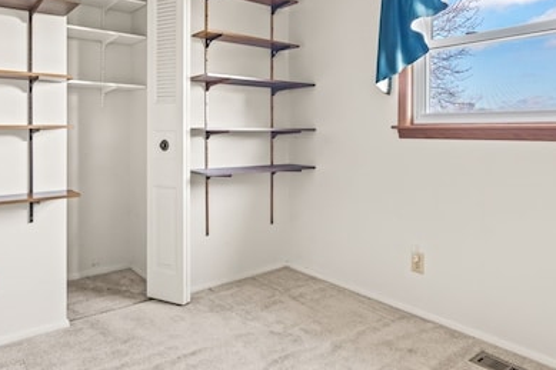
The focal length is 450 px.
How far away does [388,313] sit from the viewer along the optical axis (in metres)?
2.86

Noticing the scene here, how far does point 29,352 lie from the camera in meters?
2.38

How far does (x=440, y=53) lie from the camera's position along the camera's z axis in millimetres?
2668

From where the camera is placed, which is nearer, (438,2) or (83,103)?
(438,2)

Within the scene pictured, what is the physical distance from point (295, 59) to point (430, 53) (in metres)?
1.20

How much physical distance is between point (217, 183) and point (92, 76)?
1302 millimetres

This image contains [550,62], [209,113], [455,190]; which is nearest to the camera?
[550,62]

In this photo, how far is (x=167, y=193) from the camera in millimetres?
3038

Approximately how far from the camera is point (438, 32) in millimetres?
2670

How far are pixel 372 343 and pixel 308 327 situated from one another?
38 centimetres

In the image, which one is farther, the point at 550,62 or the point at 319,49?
the point at 319,49

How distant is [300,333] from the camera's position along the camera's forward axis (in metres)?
2.59

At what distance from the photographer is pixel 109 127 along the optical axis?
3588mm

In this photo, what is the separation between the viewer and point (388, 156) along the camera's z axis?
2.94 meters

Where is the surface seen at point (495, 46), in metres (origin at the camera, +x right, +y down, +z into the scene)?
(1.19, -0.76, 2.41)

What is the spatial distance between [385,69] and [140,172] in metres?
2.05

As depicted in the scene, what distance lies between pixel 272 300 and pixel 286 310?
0.62 ft

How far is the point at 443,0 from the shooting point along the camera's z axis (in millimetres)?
2461

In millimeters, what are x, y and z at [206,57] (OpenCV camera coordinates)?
(-520, -930, 3204)

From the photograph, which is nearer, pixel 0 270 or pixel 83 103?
pixel 0 270

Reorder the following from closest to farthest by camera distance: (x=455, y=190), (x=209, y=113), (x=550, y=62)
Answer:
(x=550, y=62), (x=455, y=190), (x=209, y=113)

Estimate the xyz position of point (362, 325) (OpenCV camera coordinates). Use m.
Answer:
(0.49, 0.81, 2.70)

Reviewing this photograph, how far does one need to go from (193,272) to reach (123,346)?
894 millimetres
